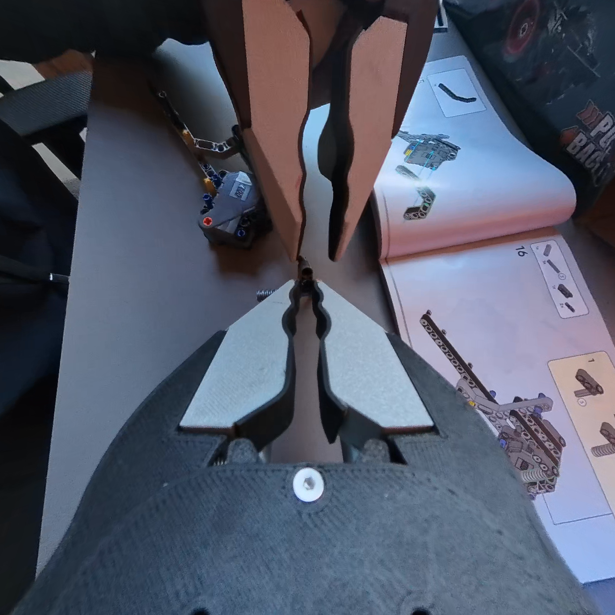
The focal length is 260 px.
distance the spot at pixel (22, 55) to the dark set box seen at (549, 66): 44.6 cm.
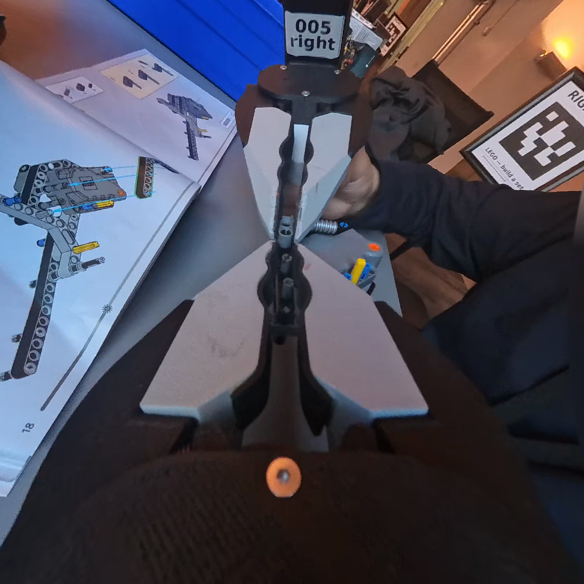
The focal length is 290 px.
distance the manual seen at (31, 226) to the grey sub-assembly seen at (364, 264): 17.2 cm.
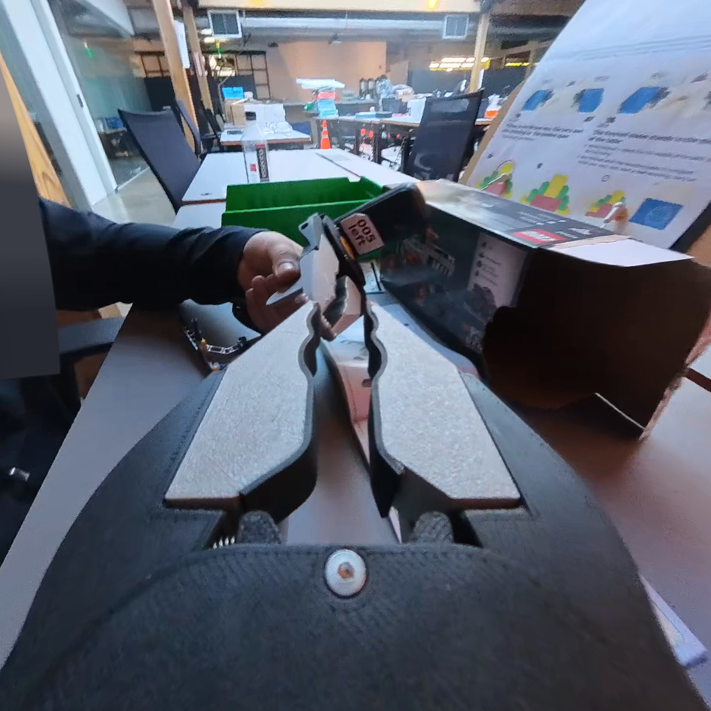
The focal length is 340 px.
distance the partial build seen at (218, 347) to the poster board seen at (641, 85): 51.4 cm.
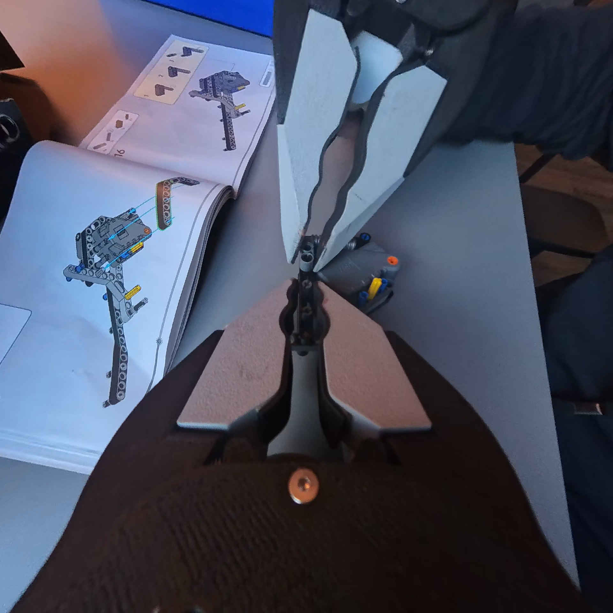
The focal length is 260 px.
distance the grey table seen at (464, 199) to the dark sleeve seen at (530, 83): 9.8 cm.
